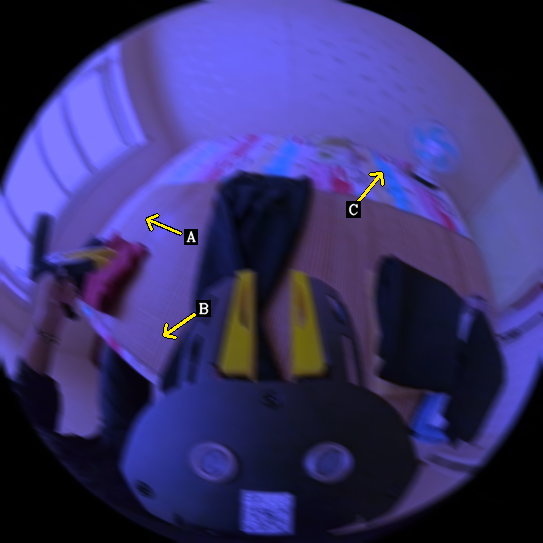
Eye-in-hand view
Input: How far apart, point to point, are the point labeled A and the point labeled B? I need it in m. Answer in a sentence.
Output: That's roughly 0.561 m.
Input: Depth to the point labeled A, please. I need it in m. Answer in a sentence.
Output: It's 0.566 m away.
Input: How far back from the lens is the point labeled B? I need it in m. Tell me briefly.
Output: Close to 0.334 m.
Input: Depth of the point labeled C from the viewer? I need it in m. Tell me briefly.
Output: Maybe 0.648 m.
